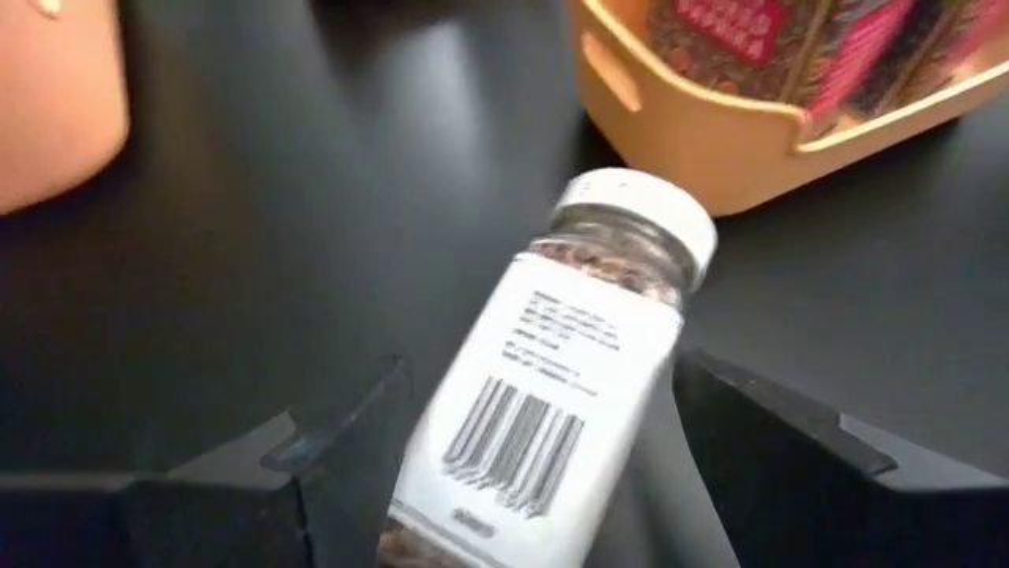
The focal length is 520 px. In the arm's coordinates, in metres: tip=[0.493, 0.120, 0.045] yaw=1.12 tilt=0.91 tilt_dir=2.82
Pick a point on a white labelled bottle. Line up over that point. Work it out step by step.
White labelled bottle: at (551, 379)
Going straight down, the gripper lands at: (555, 371)
Offset right in the picture: about -0.001 m
Offset up in the picture: about -0.002 m
Picture right, in the arm's axes = (cos(yaw), sin(yaw)) = (cos(1.12), sin(1.12)) = (0.436, 0.900)
Picture up, in the arm's axes = (-sin(yaw), cos(yaw)) = (-0.900, 0.436)
Move = offset right * picture right + offset up * picture up = -0.001 * (0.436, 0.900) + (-0.002) * (-0.900, 0.436) = (0.001, -0.002) m
New position = tip + move = (0.493, 0.120) + (0.001, -0.002) = (0.494, 0.118) m
Distance to move = sqrt(0.001^2 + (-0.002)^2) = 0.002 m
Lined up already (within 0.02 m)? 0.002 < 0.02, so yes
